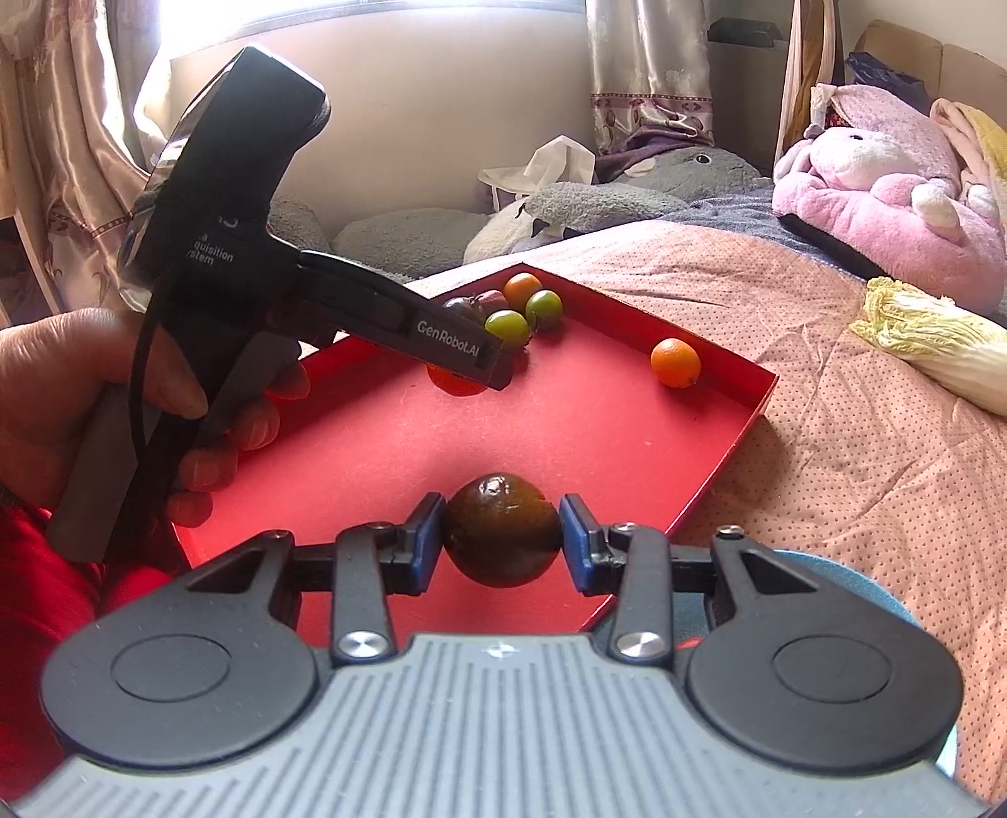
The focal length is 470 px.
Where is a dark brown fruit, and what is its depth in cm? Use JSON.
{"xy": [501, 529], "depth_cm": 12.1}
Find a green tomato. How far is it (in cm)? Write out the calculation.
Pixel: (508, 324)
Endpoints: (495, 312), (524, 345)
Size in the image = √((524 − 495)² + (345 − 312)²) = 44 px
True size ≈ 3.1 cm
Depth = focal length × true size / size in the image = 470 × 3.1 / 44 = 33.1 cm
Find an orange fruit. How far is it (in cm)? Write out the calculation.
Pixel: (676, 365)
Endpoints: (660, 342), (691, 385)
Size in the image = √((691 − 660)² + (385 − 342)²) = 53 px
True size ≈ 3.6 cm
Depth = focal length × true size / size in the image = 470 × 3.6 / 53 = 31.9 cm
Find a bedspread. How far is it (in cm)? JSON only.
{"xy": [865, 467], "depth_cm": 24.4}
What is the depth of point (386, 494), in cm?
24.9
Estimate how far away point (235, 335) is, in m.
0.135
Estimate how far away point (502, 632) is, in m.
0.187
